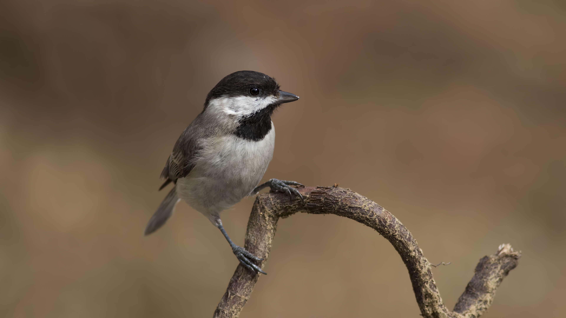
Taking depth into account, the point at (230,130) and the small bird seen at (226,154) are 11 mm apart.
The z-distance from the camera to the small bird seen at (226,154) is 194 mm.
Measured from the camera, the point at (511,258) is 179 mm away.
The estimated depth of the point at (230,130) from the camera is 196 mm.
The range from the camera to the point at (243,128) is 197 mm.
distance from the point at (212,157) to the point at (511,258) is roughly 127 mm
